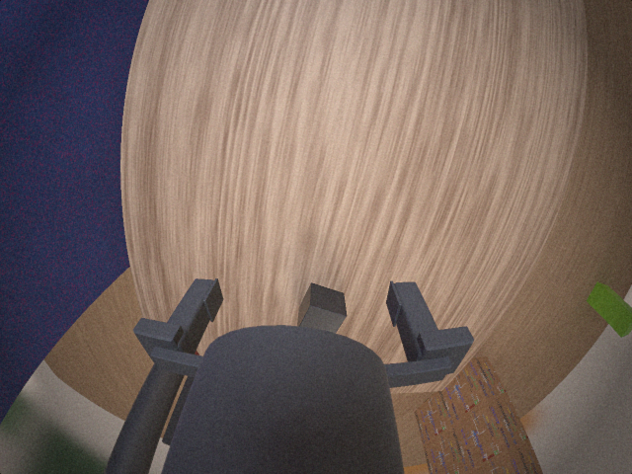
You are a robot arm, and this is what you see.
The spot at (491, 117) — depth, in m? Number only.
0.202

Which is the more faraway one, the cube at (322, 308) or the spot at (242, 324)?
spot at (242, 324)

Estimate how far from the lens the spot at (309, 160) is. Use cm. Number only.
23.2

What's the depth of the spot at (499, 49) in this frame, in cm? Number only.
16.5

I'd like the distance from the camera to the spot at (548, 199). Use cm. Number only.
23.8

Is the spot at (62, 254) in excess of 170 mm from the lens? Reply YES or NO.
YES

